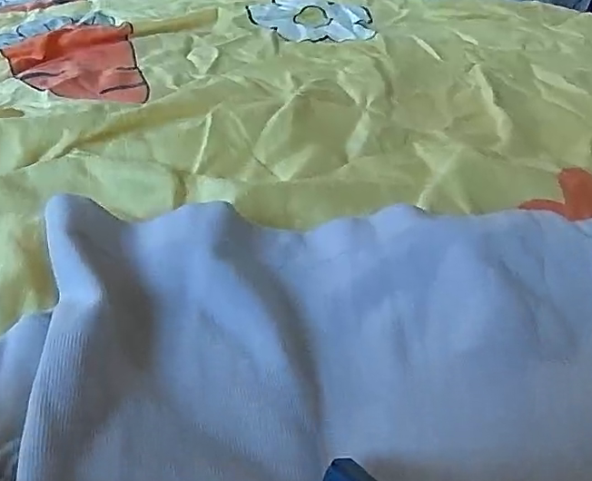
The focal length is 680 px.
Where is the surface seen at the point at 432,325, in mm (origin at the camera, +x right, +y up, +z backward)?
(44, -26, -212)

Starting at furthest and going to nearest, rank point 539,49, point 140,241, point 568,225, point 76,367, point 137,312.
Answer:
point 539,49
point 568,225
point 140,241
point 137,312
point 76,367

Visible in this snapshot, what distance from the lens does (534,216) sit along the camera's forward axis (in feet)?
0.843

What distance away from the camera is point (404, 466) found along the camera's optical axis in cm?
16.4

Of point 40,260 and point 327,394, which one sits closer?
point 327,394

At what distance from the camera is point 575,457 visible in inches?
6.68

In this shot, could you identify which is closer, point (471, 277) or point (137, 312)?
point (137, 312)

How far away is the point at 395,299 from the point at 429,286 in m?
0.015

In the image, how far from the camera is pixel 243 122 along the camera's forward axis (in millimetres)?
314

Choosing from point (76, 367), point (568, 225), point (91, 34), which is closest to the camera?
point (76, 367)

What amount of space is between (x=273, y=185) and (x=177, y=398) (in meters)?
0.117

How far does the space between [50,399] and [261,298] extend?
0.247 feet

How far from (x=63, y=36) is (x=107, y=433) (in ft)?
1.096

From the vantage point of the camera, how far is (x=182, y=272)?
0.684 feet

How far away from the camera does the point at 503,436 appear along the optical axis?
0.176m

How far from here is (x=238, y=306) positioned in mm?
202

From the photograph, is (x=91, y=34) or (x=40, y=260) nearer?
(x=40, y=260)

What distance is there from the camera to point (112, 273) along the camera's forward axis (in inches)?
7.68

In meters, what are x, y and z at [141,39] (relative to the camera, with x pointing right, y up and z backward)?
(-0.097, 0.135, -0.429)

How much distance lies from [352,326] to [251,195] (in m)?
0.077

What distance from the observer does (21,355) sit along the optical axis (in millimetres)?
169

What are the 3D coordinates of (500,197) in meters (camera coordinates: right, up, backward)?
(0.088, 0.019, -0.281)
